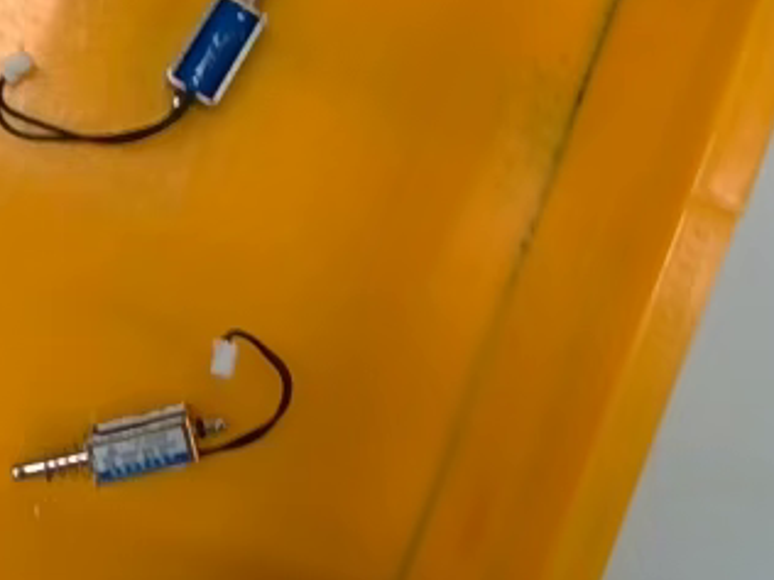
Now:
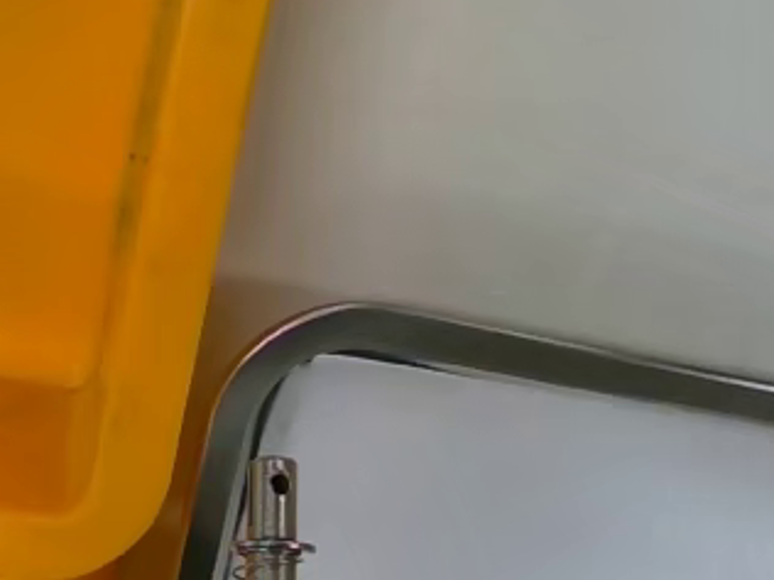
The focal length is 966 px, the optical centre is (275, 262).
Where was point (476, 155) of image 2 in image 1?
[666, 577]
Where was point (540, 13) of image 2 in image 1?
[726, 470]
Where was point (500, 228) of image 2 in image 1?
out of view
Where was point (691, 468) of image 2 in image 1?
out of view
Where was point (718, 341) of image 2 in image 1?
out of view
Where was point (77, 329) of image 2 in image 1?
out of view
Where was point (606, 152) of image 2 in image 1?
out of view
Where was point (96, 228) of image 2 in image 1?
out of view
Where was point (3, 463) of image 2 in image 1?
out of view
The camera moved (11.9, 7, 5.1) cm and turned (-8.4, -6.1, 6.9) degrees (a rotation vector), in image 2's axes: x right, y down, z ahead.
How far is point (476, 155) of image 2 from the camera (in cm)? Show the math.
In image 1: (666, 577)
Lens distortion: small
Without the rotation = (666, 577) rotated by (8.4, 6.1, -6.9) degrees = (804, 383)
Disparity in x = 804 − 476 = 328 px
Pixels from centre = 804 − 275 = 529 px
Depth = (focal length × move right − pixels from centre × move ahead) ÷ disparity = (966 × 11.9 − 529 × 5.1) ÷ 328 = (11495.4 − 2697.9) ÷ 328 = 8797.5 ÷ 328 = 26.8 cm
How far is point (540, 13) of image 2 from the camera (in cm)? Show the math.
In image 1: (726, 470)
Lens distortion: small
Without the rotation = (726, 470) rotated by (8.4, 6.1, -6.9) degrees = (864, 270)
Disparity in x = 864 − 540 = 324 px
Pixels from centre = 864 − 275 = 589 px
Depth = (focal length × move right − pixels from centre × move ahead) ÷ disparity = (966 × 11.9 − 589 × 5.1) ÷ 324 = (11495.4 − 3003.9) ÷ 324 = 8491.5 ÷ 324 = 26.2 cm
